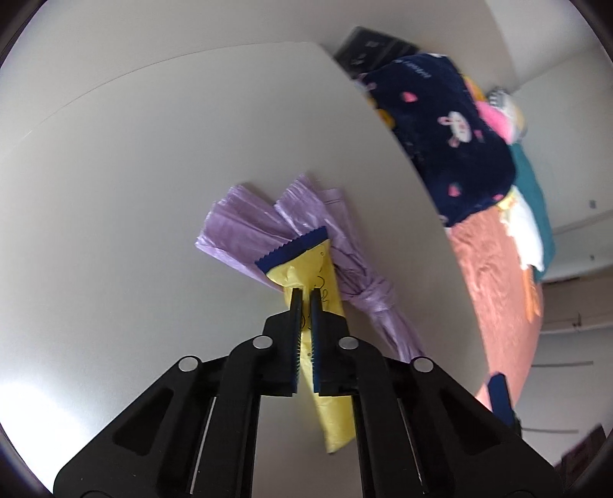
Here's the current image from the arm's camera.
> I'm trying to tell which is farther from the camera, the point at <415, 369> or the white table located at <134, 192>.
The white table located at <134, 192>.
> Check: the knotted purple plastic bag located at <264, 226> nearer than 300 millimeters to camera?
Yes.
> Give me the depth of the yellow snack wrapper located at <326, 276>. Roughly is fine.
128 millimeters.
